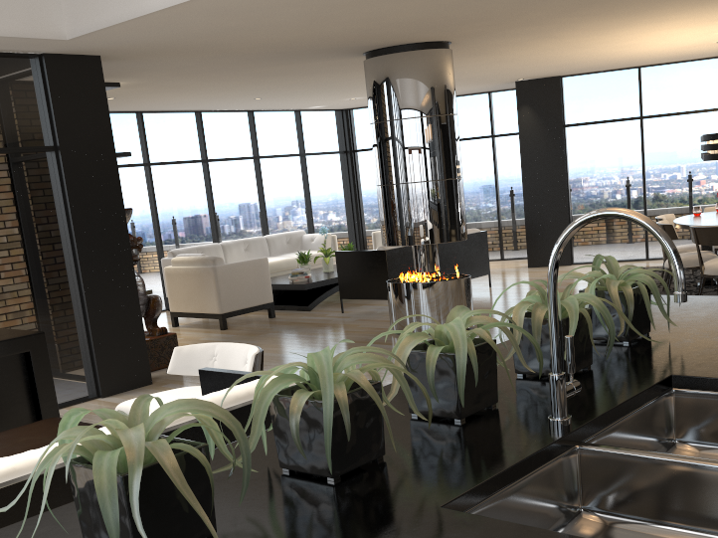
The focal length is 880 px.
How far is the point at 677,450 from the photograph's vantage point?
197 centimetres

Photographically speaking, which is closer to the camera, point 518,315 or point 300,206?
point 518,315

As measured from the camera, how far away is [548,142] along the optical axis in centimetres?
1290

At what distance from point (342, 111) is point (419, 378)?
1371 centimetres

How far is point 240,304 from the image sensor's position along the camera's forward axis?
10.4m

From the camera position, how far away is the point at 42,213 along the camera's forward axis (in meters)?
7.12

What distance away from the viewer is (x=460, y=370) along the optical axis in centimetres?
171

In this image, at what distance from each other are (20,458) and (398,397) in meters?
1.49

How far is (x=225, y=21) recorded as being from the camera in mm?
6412

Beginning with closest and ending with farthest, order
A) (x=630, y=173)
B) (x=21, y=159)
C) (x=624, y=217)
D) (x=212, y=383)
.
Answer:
(x=624, y=217)
(x=212, y=383)
(x=21, y=159)
(x=630, y=173)

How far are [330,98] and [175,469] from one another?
1224 centimetres

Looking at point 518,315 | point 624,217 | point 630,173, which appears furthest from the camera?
point 630,173

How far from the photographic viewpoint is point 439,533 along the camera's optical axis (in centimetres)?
124

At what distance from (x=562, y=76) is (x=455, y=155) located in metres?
5.10

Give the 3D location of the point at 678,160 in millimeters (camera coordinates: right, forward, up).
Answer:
(4535, 12379, 1540)

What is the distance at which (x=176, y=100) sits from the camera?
11465 mm

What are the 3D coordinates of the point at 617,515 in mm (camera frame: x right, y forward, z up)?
(490, 1608, -467)

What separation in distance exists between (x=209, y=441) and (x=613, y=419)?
0.82 metres

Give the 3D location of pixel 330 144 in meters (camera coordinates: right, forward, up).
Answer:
(-0.46, 15.11, 2.08)

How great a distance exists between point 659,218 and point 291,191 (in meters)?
6.37

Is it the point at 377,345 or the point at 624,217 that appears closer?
the point at 624,217

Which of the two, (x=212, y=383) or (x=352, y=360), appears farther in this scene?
(x=212, y=383)

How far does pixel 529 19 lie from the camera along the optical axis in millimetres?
7478
